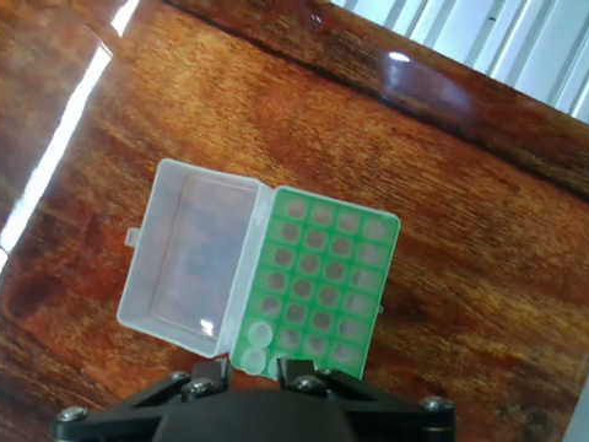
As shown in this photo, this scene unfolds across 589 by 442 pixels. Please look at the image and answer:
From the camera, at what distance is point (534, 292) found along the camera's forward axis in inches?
19.76

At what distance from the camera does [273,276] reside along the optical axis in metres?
0.365

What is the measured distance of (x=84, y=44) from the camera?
1.660 ft

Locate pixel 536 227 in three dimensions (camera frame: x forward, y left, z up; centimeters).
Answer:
(50.4, -21.3, -0.6)

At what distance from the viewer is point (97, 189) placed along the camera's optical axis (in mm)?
502

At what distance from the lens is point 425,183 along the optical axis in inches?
19.86

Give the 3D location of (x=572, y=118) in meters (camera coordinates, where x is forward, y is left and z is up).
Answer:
(0.508, -0.246, 0.091)

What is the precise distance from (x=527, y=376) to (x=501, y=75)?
267mm

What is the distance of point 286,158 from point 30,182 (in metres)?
0.238

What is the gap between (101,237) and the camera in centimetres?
50.1

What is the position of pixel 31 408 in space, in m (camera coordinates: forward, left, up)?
(0.497, 0.240, -0.170)

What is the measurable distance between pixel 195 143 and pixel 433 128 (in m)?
0.216

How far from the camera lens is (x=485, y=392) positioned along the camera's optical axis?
0.499m

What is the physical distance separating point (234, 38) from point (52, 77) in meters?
0.174

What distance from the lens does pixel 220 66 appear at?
50.6 cm

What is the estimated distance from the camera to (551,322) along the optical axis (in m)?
0.501

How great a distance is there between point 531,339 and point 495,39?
268 mm

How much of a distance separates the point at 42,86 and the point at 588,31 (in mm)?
499
